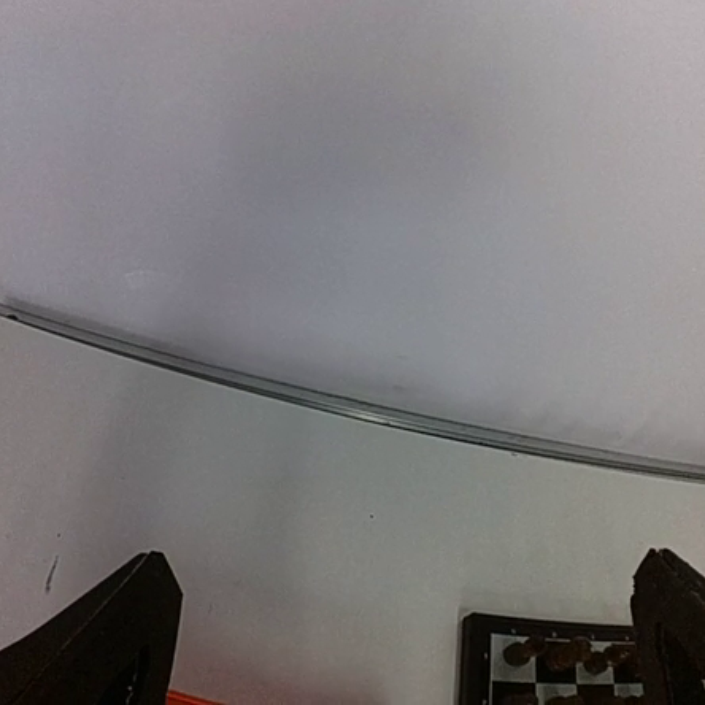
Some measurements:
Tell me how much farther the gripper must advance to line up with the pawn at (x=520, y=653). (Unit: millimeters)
112 millimeters

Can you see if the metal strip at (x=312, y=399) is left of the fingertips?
yes

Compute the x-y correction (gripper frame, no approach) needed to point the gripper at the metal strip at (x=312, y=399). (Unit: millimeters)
left: 77 millimeters / down: 166 millimeters

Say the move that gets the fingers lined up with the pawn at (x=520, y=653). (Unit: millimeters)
right: 74 millimeters / down: 233 millimeters

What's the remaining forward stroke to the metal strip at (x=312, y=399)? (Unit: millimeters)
310 millimeters

